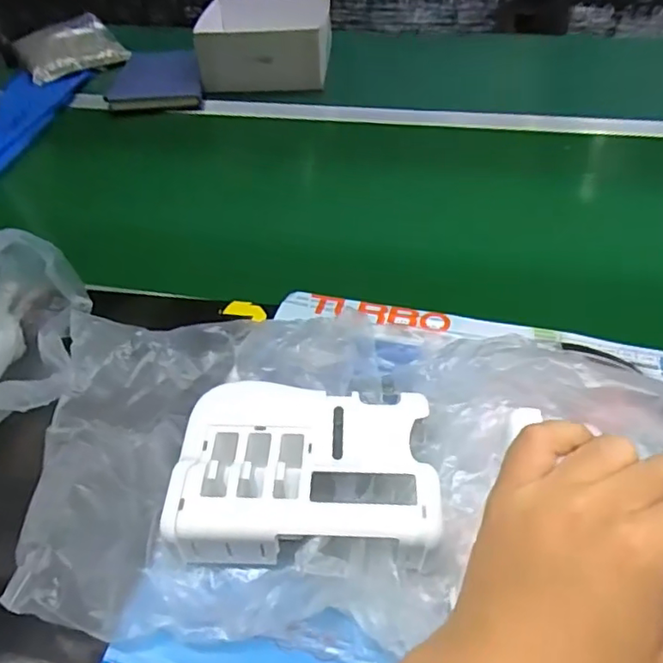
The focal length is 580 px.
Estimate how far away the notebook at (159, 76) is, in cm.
95.8
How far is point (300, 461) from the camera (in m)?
0.39
